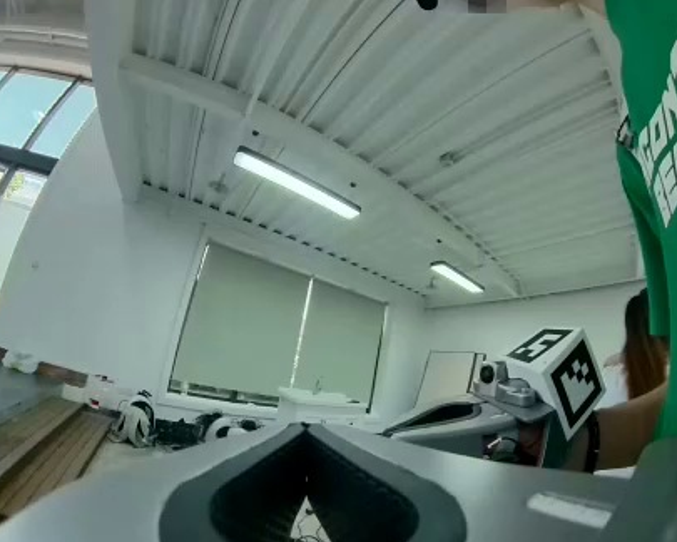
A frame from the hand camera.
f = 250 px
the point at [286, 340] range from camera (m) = 3.7
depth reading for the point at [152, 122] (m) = 1.8
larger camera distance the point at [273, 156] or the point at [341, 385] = point at [341, 385]
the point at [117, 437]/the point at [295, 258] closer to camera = point at [117, 437]
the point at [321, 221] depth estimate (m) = 3.2
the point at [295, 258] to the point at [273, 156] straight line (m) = 1.9
